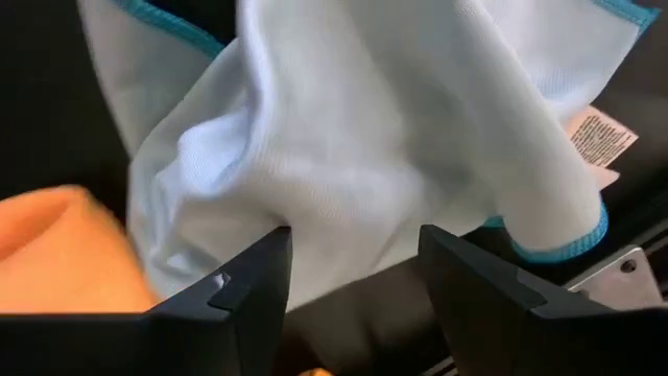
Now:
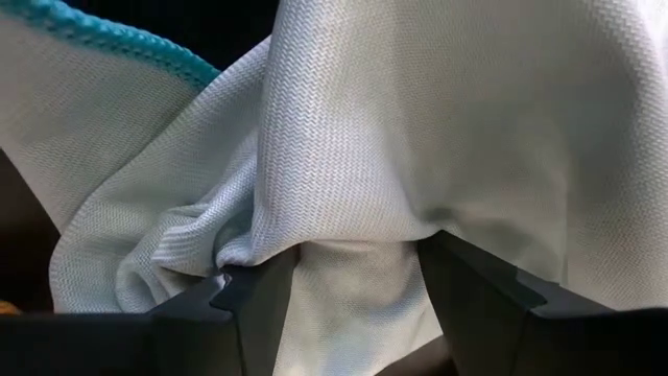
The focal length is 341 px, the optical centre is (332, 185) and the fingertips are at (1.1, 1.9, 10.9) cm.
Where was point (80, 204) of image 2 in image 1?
[142, 140]
